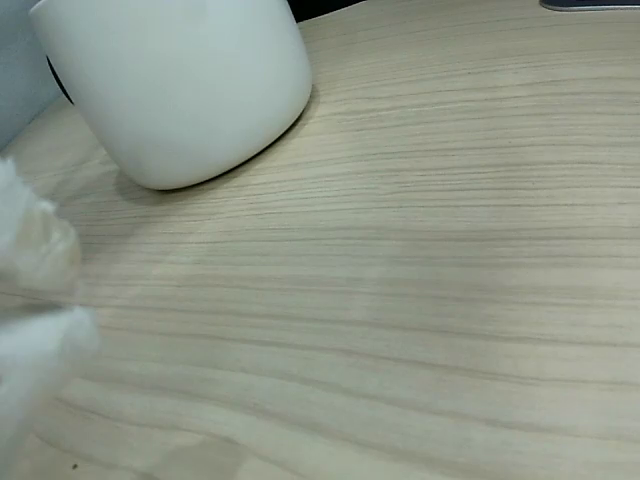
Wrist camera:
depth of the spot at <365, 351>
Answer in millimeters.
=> 110 millimeters, roughly.
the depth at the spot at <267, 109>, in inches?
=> It's 7.0 inches away.
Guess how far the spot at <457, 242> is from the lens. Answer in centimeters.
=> 12.3 centimeters from the camera.
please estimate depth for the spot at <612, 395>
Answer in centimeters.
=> The depth is 8.2 centimeters.
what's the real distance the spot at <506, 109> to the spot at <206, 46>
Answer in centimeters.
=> It's about 8.6 centimeters.
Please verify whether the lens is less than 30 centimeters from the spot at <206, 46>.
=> yes
